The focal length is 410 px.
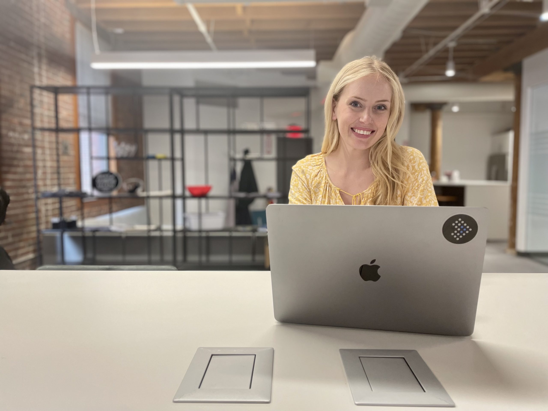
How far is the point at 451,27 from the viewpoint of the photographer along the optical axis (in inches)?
225

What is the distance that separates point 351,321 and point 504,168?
11939mm

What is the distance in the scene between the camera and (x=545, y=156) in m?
5.23

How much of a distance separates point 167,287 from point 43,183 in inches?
172

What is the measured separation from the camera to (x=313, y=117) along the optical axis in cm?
916

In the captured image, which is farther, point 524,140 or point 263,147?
point 263,147

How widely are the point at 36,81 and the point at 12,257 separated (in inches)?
77.8

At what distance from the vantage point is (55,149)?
16.7 ft

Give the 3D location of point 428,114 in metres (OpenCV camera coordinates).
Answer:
(4.28, -2.53, 11.41)

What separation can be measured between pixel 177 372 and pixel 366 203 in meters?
1.02

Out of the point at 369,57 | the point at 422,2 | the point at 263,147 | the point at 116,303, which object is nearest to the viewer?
the point at 116,303

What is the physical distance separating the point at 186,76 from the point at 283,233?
26.0ft

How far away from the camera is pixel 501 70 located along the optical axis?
21.6 feet

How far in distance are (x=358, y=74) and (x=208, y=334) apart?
1.00 meters

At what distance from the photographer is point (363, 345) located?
2.65ft

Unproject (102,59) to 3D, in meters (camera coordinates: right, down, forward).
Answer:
(-1.82, -1.55, 4.37)

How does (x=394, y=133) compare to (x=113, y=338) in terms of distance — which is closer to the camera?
(x=113, y=338)

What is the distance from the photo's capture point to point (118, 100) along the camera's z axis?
22.5 feet

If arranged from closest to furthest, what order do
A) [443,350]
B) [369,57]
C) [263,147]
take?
[443,350] < [369,57] < [263,147]

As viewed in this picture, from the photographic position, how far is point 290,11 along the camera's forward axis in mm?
5262

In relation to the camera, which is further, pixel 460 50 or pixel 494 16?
pixel 460 50

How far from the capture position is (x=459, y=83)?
850cm

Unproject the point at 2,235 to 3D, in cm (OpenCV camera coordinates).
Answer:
(-269, 30, 407)
